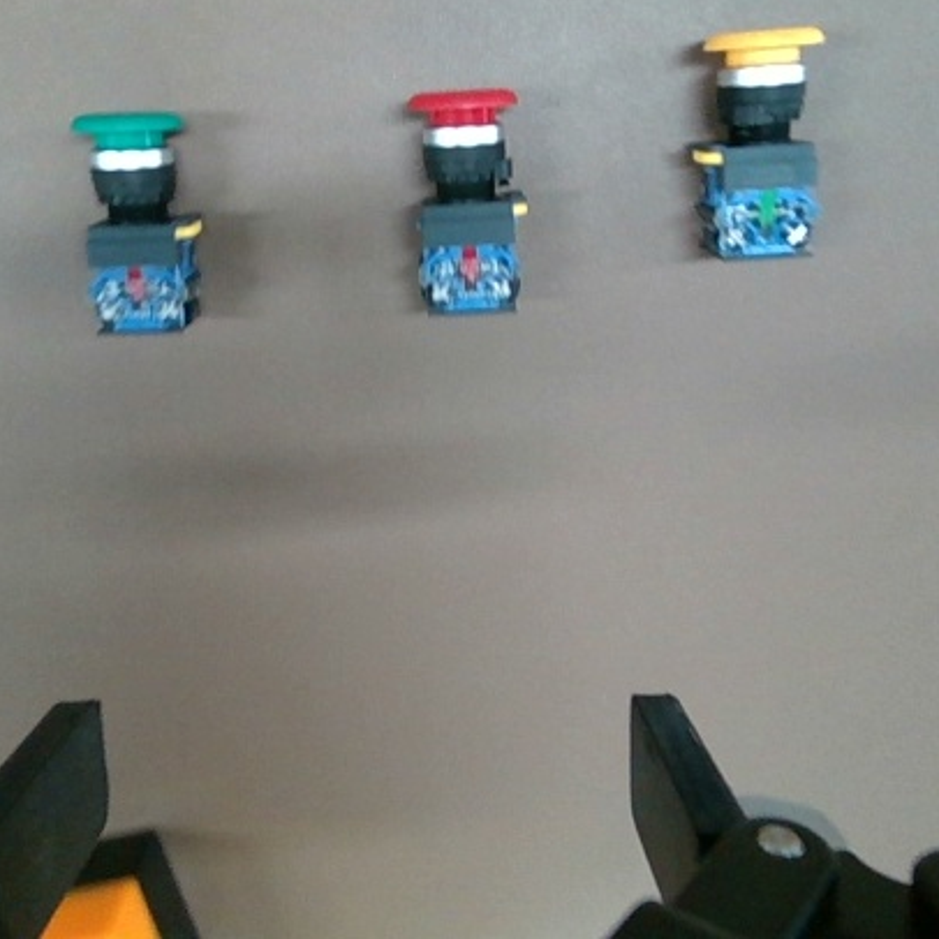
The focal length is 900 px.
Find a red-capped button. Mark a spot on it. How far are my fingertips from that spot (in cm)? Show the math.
Where the fingertips would meet: pixel (367, 713), depth ≈ 16.4 cm
Red-capped button: pixel (449, 107), depth ≈ 30.0 cm
Ahead = object depth - fingertip depth = 30.0 - 16.4 = 13.6 cm
Right of the fingertips ≈ 1.9 cm
Down from the fingertips ≈ -15.4 cm
Total distance = √(ahead² + right² + down²) = √(13.6² + 1.9² + (-15.4)²) = 20.6 cm
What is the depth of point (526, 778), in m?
0.41
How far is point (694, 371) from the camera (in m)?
0.35
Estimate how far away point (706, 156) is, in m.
0.32
